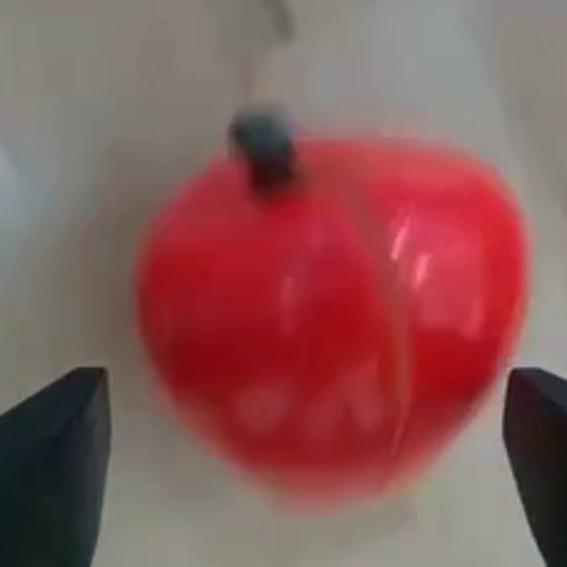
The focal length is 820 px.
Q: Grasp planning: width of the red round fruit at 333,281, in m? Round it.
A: roughly 0.05m
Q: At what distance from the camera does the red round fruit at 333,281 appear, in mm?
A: I'd say 105mm.
